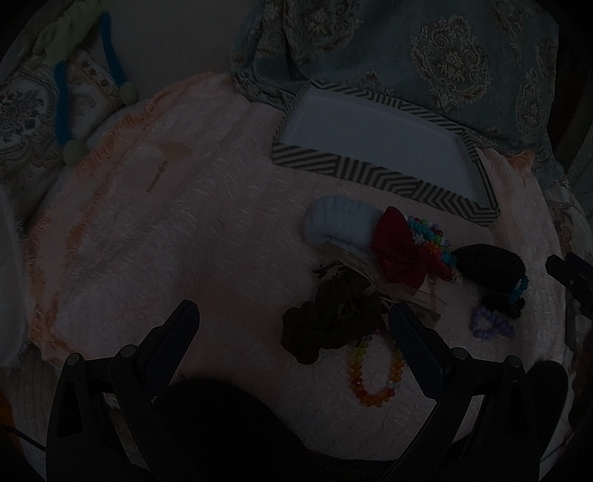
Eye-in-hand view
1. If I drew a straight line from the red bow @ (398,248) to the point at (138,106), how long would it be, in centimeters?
70.3
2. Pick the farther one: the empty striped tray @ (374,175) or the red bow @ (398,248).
empty striped tray
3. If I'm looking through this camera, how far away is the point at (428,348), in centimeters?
6.7
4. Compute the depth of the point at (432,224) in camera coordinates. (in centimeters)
24.3
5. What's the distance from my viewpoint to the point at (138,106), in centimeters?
44.7
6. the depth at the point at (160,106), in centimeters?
37.2
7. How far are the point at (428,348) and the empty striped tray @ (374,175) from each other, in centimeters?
22.1
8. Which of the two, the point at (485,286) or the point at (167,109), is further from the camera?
point at (167,109)
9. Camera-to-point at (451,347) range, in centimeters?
16.7
